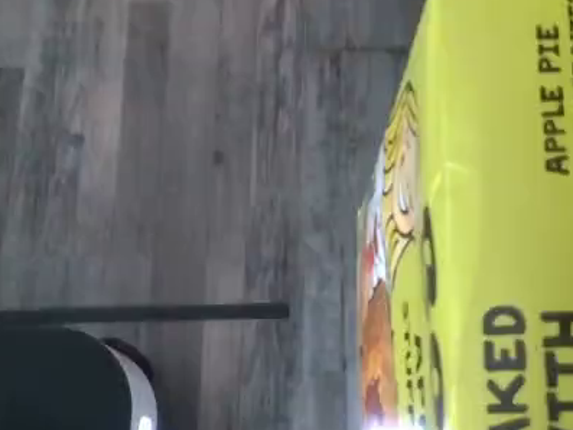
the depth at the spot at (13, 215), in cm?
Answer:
110.3 centimeters
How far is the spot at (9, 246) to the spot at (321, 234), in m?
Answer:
0.379 meters
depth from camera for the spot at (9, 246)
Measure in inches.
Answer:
42.9 inches
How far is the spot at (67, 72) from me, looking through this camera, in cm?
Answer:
116.2 centimeters
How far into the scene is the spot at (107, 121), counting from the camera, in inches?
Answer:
44.7 inches
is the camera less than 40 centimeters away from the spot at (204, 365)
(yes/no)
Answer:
No
